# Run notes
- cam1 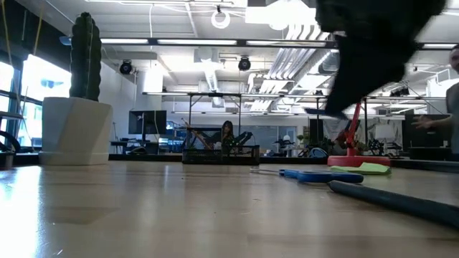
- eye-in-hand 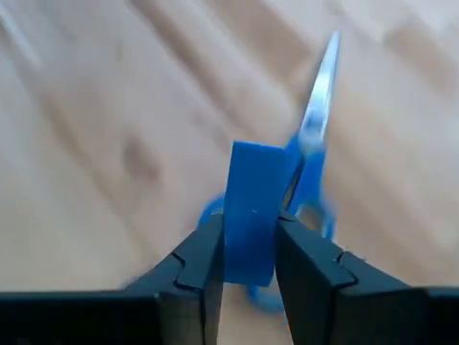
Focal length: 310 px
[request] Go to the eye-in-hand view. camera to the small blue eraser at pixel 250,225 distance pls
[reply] ~9.8 centimetres.
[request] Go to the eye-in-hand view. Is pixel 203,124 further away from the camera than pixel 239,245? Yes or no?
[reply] Yes.
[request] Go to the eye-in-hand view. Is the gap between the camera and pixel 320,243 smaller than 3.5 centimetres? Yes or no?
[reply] No.
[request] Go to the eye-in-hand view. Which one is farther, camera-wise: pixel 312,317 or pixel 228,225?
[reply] Pixel 228,225.
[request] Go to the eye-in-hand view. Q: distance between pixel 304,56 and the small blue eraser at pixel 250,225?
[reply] ~17.0 centimetres.
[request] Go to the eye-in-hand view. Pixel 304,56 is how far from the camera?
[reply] ~22.7 centimetres.
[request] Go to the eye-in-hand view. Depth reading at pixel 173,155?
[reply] ~20.1 centimetres.
